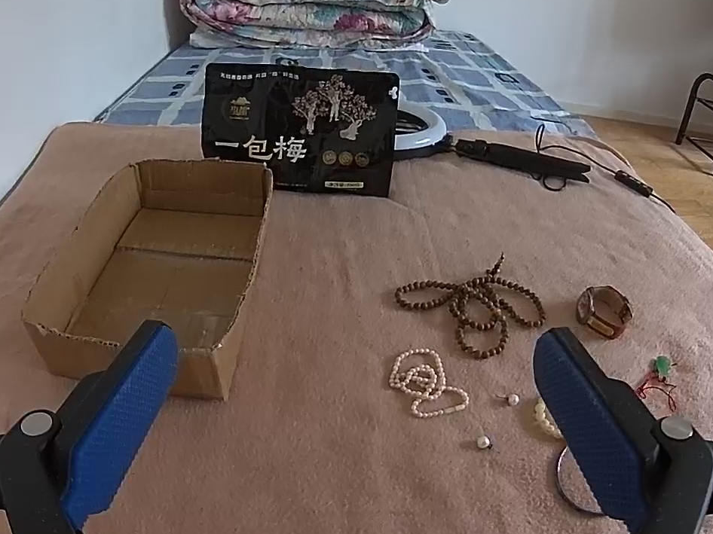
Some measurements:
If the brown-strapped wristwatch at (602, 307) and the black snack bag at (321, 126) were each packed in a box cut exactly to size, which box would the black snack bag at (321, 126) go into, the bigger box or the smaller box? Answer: the bigger box
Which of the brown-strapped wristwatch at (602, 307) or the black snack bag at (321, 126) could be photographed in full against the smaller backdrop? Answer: the brown-strapped wristwatch
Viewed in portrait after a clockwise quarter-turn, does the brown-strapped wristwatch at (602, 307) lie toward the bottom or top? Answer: bottom
